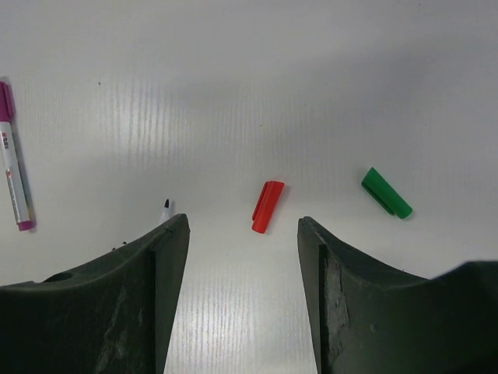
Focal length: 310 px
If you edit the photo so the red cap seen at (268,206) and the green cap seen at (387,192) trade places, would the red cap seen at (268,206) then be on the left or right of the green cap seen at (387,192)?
Right

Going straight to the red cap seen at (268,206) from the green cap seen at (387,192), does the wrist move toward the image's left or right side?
Left

